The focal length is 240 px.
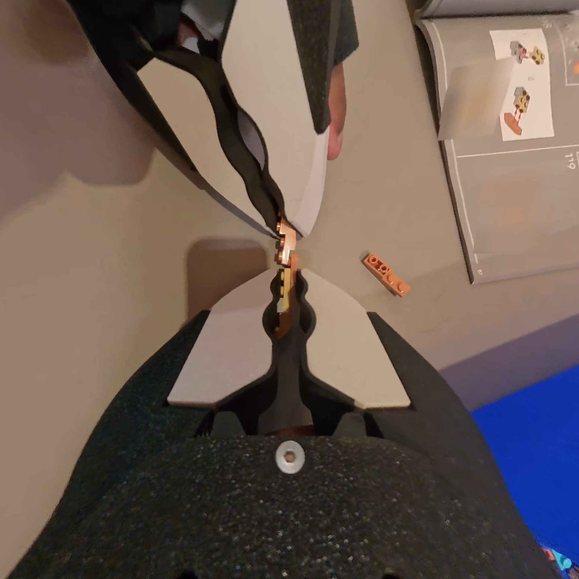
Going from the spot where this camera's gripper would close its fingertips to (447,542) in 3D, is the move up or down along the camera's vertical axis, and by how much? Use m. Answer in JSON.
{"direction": "down", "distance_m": 0.051}

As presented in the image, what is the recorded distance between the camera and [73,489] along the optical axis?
0.048 m

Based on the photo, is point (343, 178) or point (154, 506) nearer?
point (154, 506)

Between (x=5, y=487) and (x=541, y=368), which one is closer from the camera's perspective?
(x=5, y=487)

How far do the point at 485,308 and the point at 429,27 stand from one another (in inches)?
7.68

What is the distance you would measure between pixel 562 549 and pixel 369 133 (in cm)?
20.6

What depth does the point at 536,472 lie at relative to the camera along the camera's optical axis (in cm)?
9.6

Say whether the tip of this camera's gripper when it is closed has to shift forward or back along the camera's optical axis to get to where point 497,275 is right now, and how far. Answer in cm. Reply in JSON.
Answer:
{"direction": "forward", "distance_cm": 1.9}

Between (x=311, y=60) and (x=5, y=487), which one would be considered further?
(x=5, y=487)

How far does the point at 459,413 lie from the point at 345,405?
1.12 inches

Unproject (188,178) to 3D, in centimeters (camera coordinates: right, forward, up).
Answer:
(-6.2, 15.0, 6.8)

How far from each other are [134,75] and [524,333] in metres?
0.258

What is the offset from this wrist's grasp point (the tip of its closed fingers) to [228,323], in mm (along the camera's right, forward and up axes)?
(-22, -55, -22)

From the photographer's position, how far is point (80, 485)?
0.158 ft

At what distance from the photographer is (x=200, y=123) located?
0.102m

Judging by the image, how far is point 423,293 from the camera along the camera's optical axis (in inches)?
6.28

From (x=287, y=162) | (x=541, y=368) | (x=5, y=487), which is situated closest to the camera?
(x=287, y=162)

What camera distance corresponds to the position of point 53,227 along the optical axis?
0.140 metres

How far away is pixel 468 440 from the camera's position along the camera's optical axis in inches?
2.24

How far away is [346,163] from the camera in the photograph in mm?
162

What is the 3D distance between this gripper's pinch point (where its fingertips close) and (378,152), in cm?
10.6

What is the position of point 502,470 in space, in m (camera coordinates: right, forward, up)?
(0.090, 0.102, -0.076)

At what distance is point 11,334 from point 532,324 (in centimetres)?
31.9

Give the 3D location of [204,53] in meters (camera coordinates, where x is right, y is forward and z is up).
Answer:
(-0.036, 0.102, 0.099)

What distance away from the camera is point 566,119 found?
0.177m

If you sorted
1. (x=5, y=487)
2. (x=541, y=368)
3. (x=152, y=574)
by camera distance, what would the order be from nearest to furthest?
(x=152, y=574) < (x=5, y=487) < (x=541, y=368)
